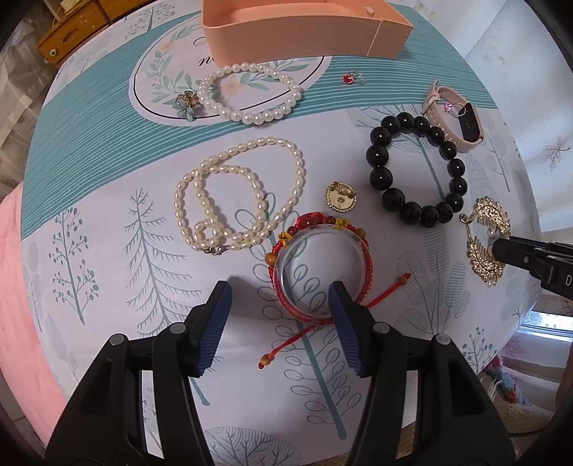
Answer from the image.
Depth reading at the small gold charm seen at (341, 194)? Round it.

about 5 in

